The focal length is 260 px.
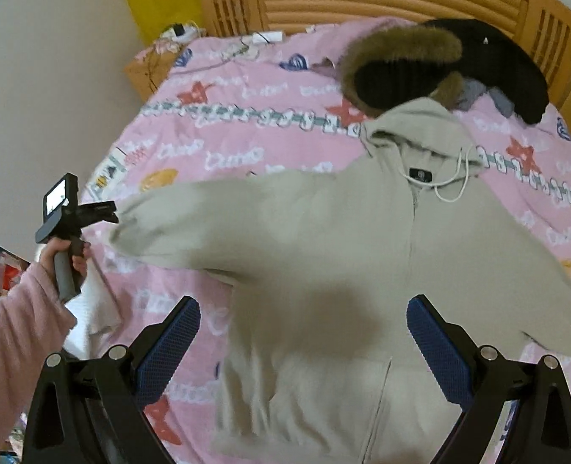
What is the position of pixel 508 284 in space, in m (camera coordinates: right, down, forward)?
(0.487, 0.122, 0.411)

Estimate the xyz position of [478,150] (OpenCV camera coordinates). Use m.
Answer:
(0.541, -0.230, 0.563)

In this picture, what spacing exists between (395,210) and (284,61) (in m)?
0.67

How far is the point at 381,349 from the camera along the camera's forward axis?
418mm

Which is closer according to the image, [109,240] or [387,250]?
[387,250]

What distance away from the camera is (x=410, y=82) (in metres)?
0.59

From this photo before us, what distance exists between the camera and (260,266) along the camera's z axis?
20.33 inches

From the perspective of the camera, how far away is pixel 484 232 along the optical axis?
1.532 ft

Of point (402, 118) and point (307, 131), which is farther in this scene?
point (307, 131)

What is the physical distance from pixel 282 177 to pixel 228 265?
0.761 ft

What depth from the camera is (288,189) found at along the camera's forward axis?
58.4 centimetres

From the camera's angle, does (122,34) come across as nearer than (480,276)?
No

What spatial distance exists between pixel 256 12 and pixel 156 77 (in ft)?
1.96

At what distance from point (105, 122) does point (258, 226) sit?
57.15 inches

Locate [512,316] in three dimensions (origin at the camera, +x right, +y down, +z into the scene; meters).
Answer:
(0.485, 0.190, 0.380)

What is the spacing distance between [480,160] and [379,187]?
29.0 centimetres

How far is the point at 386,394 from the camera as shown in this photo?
0.38 metres

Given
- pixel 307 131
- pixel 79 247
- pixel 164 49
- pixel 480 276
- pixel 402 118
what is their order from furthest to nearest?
pixel 164 49 > pixel 307 131 > pixel 402 118 > pixel 480 276 > pixel 79 247

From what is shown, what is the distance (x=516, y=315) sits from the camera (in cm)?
37.8

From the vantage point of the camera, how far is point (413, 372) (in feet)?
1.28

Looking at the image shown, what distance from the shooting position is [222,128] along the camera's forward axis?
705 millimetres

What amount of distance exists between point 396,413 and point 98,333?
0.66 m

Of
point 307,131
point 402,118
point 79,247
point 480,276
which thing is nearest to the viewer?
point 79,247
